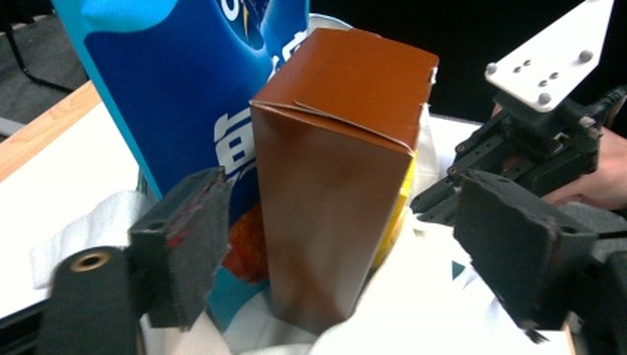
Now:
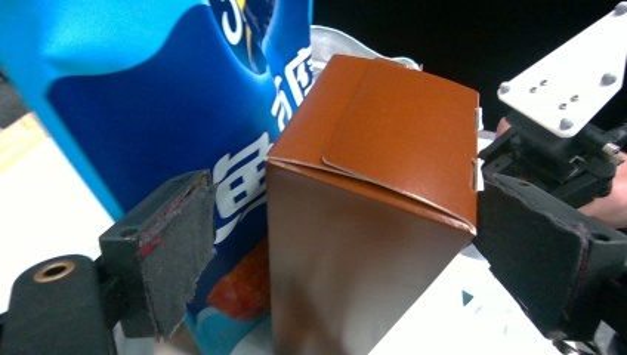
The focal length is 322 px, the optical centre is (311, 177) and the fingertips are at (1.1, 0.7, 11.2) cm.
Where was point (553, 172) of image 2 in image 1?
[540, 149]
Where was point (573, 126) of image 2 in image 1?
[550, 101]
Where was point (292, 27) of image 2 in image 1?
[288, 11]
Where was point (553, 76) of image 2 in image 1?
[536, 55]
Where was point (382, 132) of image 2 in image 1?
[348, 82]
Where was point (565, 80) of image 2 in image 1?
[547, 59]
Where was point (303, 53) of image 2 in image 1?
[300, 37]
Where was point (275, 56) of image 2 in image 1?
[273, 38]
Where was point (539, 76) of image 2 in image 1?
[523, 56]
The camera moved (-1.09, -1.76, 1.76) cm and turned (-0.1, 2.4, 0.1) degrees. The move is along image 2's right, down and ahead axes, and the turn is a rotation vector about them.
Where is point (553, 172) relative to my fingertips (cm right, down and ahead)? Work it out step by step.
In image 1: (540, 149)
Lens distortion: small
Without the rotation = (540, 149) rotated by (0.1, -2.4, -0.1) degrees = (520, 149)
Parallax in x = 520 - 553 = -33 px
Pixels from centre = 520 - 311 = 209 px
Depth = (focal length × move right - pixels from centre × move ahead) / parallax = (322 × (-1.09) - 209 × 1.76) / (-33) = (-350.98 - 367.84) / (-33) = -718.82 / (-33) = 21.8 cm
Right of the camera ≈ 16.6 cm
Down from the camera ≈ -0.3 cm
From the fingertips = (right, down, depth) - fingertips = (16.6, -0.3, 21.8) - (1.1, 0.7, 11.2) = (15.5, -1.0, 10.6) cm
Between the fingers? no
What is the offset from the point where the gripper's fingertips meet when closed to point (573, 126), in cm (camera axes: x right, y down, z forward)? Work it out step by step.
In image 1: (550, 101)
Lens distortion: small
Without the rotation = (550, 101) rotated by (0.1, -2.4, -0.1) degrees = (530, 102)
Parallax in x = 530 - 573 = -43 px
Pixels from centre = 530 - 311 = 219 px
Depth = (focal length × move right - pixels from centre × move ahead) / parallax = (322 × (-1.09) - 219 × 1.76) / (-43) = (-350.98 - 385.44) / (-43) = -736.42 / (-43) = 17.1 cm
Right of the camera ≈ 14.1 cm
Down from the camera ≈ -2.7 cm
From the fingertips = (right, down, depth) - fingertips = (14.1, -2.7, 17.1) - (1.1, 0.7, 11.2) = (13.0, -3.4, 5.9) cm
Between the fingers? no
